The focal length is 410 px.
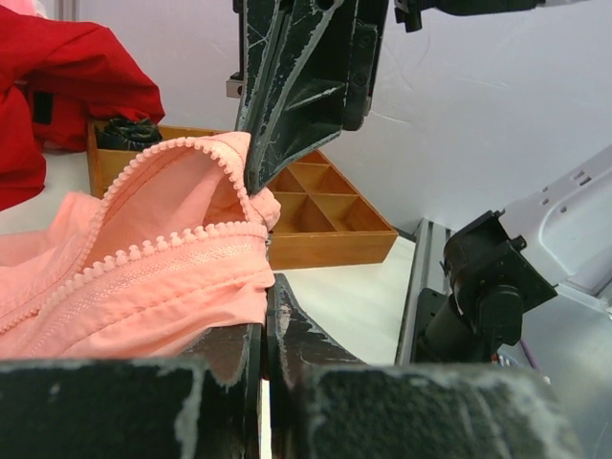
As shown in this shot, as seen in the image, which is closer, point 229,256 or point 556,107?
point 229,256

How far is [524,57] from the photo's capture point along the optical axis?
1.865 feet

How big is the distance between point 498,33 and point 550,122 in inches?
5.59

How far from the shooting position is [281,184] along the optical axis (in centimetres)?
57.3

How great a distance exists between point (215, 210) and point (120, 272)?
0.055 m

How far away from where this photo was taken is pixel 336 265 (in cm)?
51.4

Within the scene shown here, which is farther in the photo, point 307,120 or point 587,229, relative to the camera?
point 587,229

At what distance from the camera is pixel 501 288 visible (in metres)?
0.344

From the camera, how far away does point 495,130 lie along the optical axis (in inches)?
24.26

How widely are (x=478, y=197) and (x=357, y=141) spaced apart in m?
0.209

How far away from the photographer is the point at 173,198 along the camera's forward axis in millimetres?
150

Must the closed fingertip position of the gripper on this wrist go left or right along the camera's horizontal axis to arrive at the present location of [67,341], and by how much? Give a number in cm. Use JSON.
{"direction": "left", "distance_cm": 4.6}

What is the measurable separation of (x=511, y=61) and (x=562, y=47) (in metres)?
0.058

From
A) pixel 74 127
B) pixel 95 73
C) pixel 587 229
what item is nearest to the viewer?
pixel 587 229

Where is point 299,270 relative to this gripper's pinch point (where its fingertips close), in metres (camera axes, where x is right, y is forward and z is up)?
(0.005, 0.334, -0.028)

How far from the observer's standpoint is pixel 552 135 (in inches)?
23.65

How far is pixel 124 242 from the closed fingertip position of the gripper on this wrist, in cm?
6.0

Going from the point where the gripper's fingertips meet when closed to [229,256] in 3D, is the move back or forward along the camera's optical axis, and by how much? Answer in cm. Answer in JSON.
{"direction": "back", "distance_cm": 3.7}

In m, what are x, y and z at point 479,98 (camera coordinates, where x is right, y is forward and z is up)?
(0.243, 0.603, 0.186)

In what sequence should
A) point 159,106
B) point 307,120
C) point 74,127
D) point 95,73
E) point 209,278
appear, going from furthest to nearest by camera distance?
point 159,106, point 74,127, point 95,73, point 307,120, point 209,278

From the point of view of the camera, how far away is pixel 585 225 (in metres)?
0.327

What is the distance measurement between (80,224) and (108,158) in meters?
0.176

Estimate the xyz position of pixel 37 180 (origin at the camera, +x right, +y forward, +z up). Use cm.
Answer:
(-29.1, 42.4, 5.4)

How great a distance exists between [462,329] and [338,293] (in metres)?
0.138

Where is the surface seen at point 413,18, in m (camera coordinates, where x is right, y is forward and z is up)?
(0.063, 0.250, 0.125)

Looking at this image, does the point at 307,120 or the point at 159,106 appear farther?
the point at 159,106

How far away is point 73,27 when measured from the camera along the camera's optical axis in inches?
16.40
